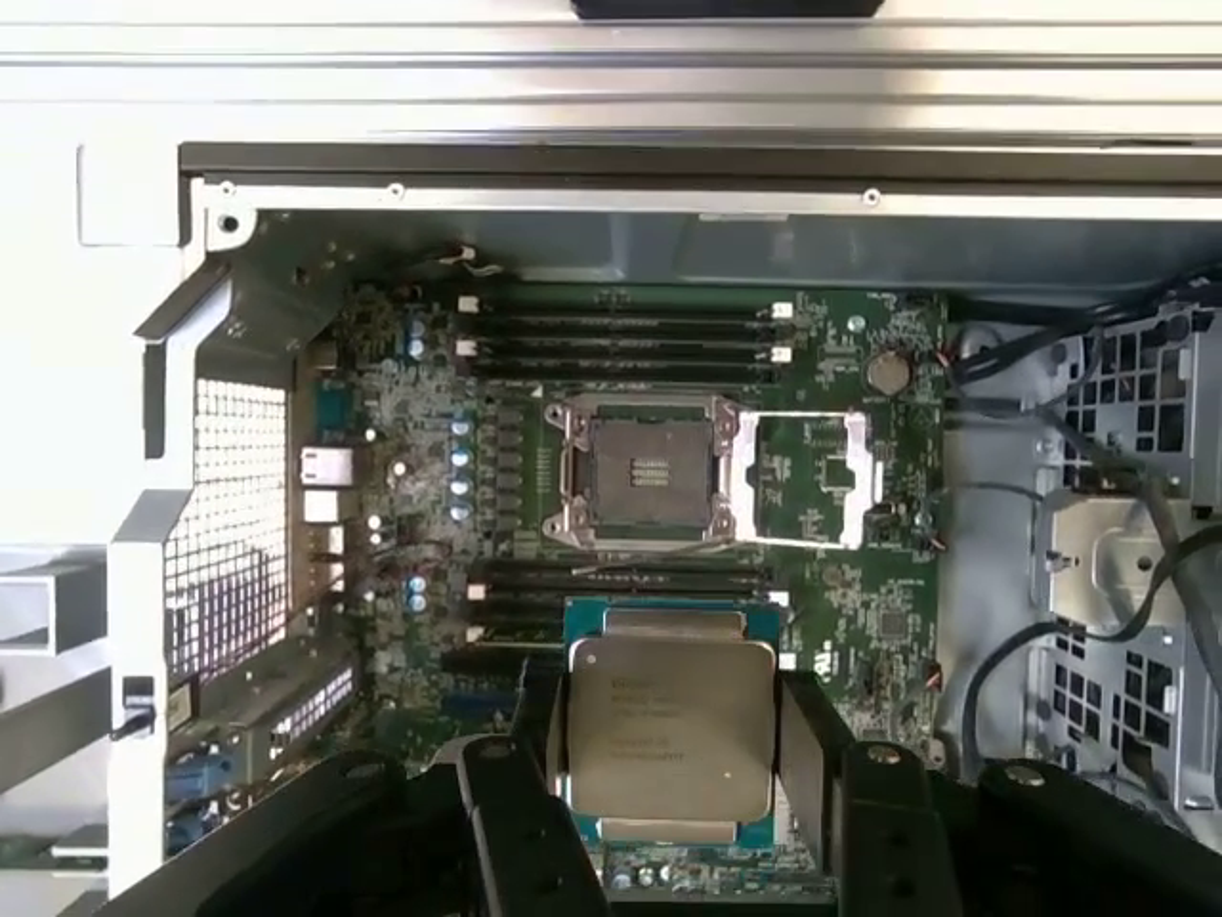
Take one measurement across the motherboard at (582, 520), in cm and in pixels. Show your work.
True span: about 28.1 cm
Opposite edges: (358, 520), (930, 520)
Apparent span = 930 - 358 = 572 px
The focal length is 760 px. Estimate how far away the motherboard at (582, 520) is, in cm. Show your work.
Depth = focal length * true span / apparent span = 760 * 28.1 / 572 = 37.3 cm
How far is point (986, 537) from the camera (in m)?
0.386
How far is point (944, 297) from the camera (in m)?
0.366
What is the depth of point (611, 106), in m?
0.226
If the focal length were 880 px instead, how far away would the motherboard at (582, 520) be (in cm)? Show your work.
Depth = focal length * true span / apparent span = 880 * 28.1 / 572 = 43.2 cm
